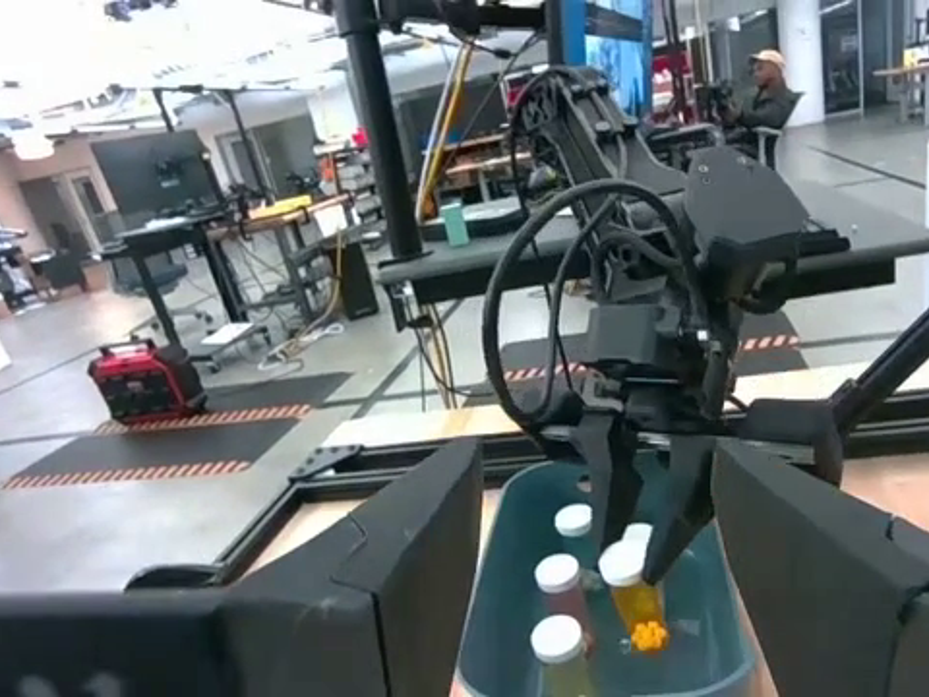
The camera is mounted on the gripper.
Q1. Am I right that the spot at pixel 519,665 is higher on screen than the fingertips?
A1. No.

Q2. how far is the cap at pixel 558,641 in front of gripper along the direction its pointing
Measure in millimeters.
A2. Roughly 160 millimeters ahead of the tips.

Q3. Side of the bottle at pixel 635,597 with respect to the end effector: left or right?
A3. Right.

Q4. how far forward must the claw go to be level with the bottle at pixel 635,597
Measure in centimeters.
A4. Close to 17.2 centimeters.

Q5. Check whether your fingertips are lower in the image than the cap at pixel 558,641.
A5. No.

